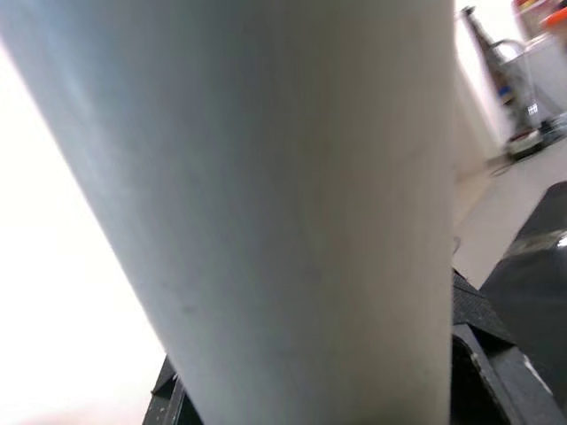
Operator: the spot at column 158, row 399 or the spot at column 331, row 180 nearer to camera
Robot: the spot at column 331, row 180
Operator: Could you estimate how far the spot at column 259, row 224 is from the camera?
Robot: about 46 millimetres
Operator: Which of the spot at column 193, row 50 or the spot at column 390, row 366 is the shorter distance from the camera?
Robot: the spot at column 193, row 50
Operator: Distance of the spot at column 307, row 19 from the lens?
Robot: about 38 millimetres
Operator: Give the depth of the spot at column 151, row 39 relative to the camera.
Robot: about 37 millimetres
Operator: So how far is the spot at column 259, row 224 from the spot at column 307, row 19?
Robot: about 24 millimetres
